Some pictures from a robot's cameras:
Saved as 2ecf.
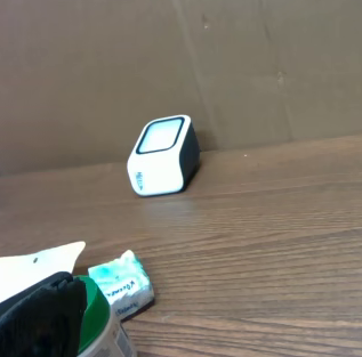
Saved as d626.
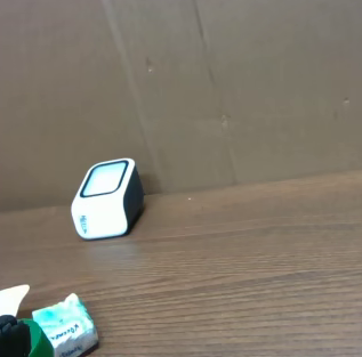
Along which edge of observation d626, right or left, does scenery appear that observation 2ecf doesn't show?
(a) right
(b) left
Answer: a
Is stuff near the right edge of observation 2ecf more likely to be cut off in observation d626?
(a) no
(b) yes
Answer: a
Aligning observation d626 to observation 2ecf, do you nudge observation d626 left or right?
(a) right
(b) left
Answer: a
